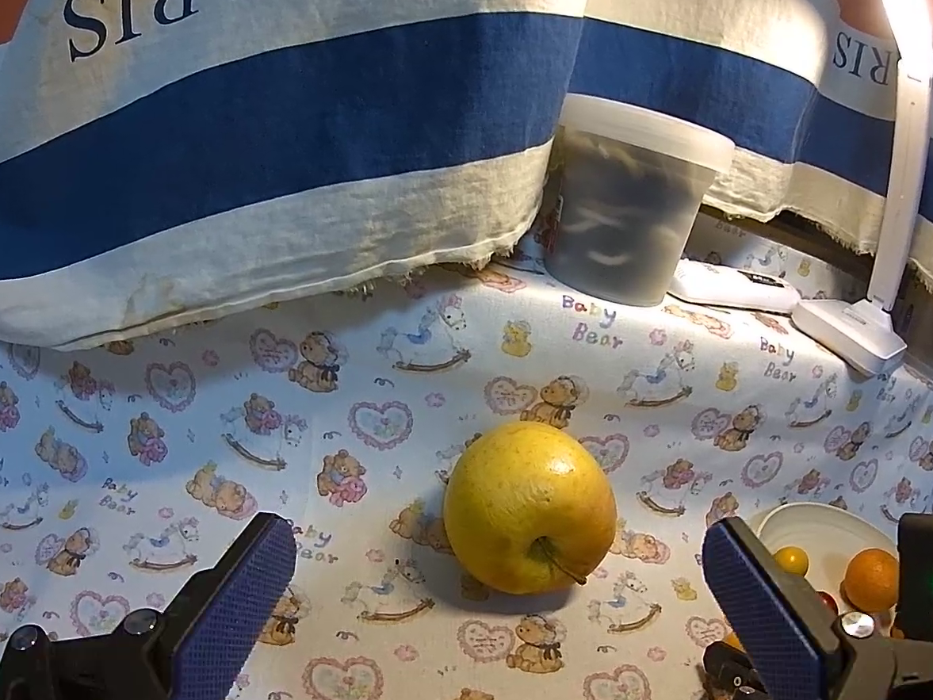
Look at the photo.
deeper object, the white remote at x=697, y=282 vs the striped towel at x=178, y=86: white remote
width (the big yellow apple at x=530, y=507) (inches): 3.3
